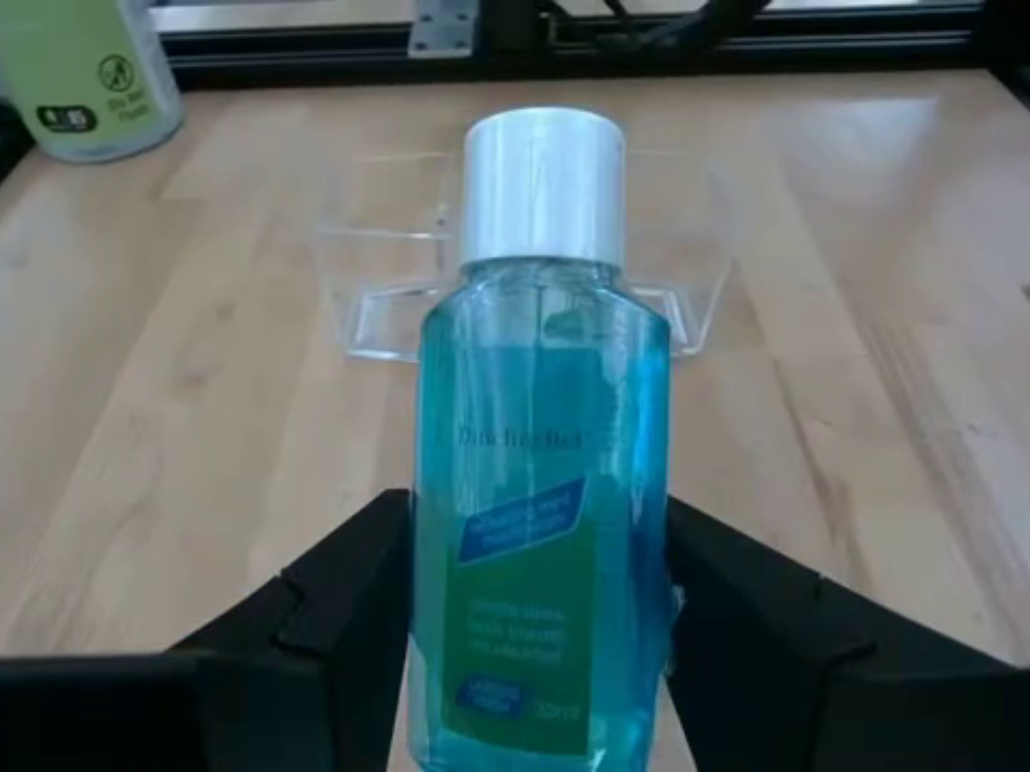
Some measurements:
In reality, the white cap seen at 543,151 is 2.0 centimetres wide.
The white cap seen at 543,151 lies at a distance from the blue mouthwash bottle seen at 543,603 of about 5.5 centimetres.
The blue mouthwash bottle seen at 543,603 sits 8.0 centimetres from the camera.
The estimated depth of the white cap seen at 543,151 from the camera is 8.7 centimetres.
